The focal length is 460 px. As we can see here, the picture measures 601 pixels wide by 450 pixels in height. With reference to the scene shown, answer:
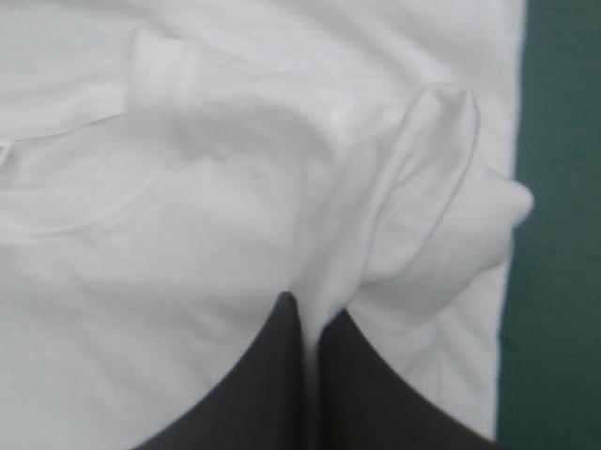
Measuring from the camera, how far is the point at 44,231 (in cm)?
20.4

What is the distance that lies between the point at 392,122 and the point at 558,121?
0.188 ft

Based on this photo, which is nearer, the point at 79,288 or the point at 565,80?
the point at 565,80

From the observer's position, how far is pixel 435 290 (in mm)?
161

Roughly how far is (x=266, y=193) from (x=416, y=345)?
0.081m

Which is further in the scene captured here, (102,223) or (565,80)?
(102,223)

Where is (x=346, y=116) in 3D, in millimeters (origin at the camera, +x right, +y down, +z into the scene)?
(18, -33, 176)

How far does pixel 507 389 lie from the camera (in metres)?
0.174

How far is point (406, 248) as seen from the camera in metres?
0.147

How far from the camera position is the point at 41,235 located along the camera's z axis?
0.671 feet

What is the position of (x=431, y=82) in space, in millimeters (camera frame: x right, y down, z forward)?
(49, -45, 172)

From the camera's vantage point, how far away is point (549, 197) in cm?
16.7

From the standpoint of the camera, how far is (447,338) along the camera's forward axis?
17.5 cm

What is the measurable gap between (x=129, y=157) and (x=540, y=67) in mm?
164

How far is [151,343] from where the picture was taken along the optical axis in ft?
0.658

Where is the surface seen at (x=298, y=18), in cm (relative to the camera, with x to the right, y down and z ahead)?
(-0.1, -7.2, 18.1)

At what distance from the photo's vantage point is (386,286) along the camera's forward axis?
15.7cm

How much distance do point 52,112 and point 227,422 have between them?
0.606 feet

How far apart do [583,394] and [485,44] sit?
131mm

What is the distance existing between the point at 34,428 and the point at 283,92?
7.43 inches
